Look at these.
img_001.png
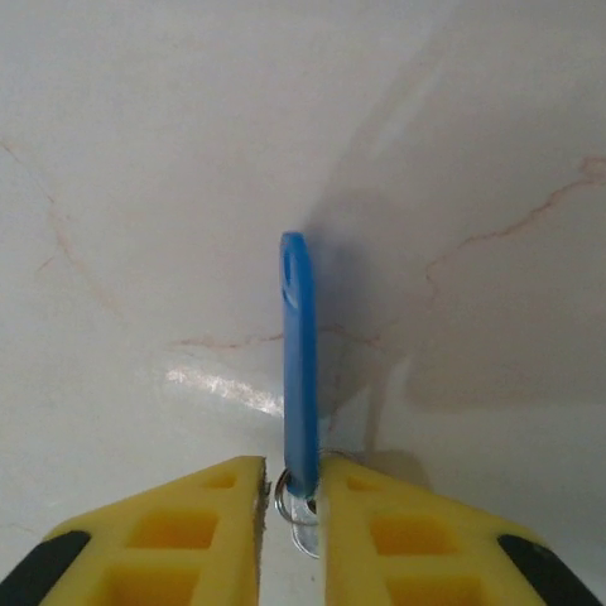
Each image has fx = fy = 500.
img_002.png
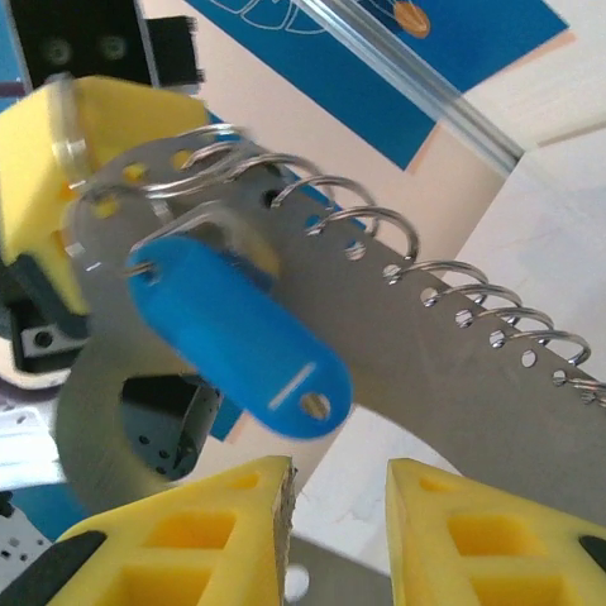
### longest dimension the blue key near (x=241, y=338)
Approx. 50 millimetres

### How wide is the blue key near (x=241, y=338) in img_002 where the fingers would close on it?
Approx. 20 millimetres

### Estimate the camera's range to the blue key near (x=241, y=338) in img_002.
Approx. 89 millimetres

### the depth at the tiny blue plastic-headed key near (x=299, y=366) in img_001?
Approx. 85 millimetres

